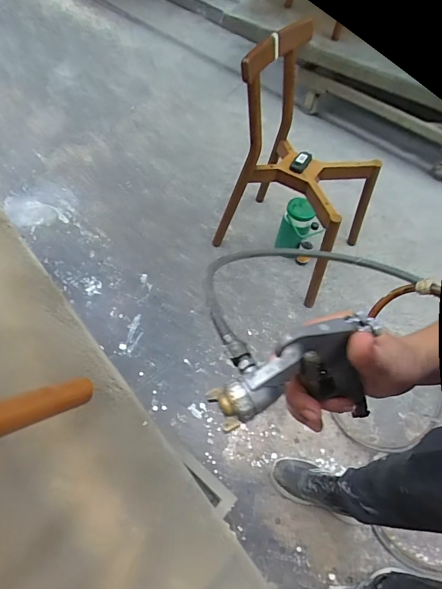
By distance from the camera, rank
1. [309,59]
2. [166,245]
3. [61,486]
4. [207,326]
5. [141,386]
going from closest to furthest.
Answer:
1. [61,486]
2. [141,386]
3. [207,326]
4. [166,245]
5. [309,59]

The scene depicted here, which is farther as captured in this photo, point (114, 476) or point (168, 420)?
point (168, 420)

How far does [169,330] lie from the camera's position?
1500 mm

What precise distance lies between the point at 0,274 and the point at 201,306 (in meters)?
0.742

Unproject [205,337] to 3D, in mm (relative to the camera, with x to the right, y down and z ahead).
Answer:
(-57, 164, 1484)

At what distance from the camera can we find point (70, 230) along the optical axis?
176.1cm

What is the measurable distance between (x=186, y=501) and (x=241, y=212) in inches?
54.42

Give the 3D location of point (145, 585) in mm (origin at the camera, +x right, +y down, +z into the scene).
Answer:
(-132, 509, 685)

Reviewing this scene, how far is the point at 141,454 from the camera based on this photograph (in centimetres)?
81.2

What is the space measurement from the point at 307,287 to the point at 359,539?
91.1cm

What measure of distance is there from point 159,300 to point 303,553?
97.2 cm

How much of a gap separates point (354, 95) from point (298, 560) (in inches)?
94.07

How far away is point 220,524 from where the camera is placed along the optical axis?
0.754 meters

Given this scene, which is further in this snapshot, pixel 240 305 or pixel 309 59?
pixel 309 59

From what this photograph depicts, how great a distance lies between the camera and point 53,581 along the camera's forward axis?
2.164 feet

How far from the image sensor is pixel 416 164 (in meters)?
2.255

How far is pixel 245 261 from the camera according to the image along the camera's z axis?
167.8cm

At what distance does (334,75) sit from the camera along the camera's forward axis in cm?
222.0

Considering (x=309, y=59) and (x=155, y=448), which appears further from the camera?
(x=309, y=59)

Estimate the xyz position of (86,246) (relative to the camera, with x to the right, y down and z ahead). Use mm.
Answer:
(-584, -208, 1706)

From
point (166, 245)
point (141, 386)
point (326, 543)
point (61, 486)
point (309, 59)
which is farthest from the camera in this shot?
point (309, 59)

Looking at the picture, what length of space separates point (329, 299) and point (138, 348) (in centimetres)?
80.7

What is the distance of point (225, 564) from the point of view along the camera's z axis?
719mm
